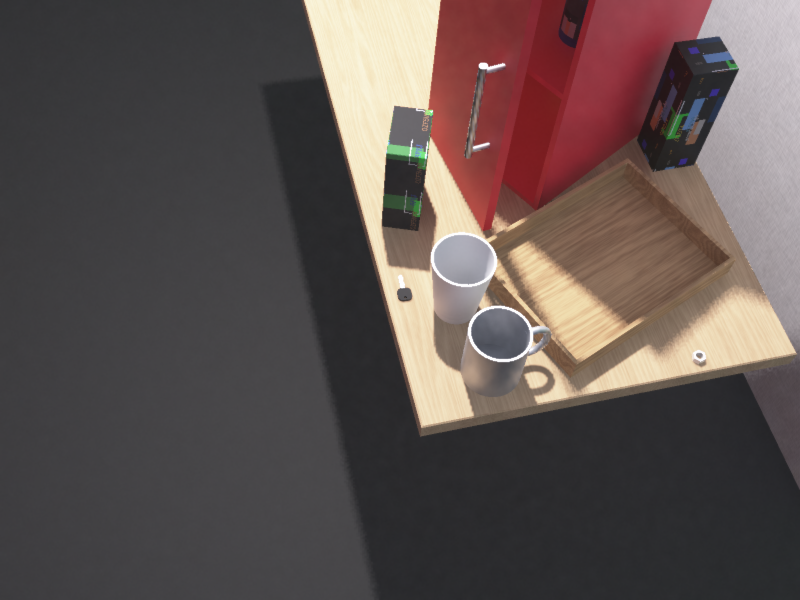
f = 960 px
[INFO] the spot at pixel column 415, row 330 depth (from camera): 134 centimeters.
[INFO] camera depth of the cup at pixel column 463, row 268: 134 centimeters.
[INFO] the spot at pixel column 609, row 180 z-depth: 149 centimeters.
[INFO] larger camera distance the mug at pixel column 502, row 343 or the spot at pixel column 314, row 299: The spot at pixel column 314, row 299.
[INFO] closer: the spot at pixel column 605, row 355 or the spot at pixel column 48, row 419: The spot at pixel column 605, row 355.
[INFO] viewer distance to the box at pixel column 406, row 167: 132 centimeters.
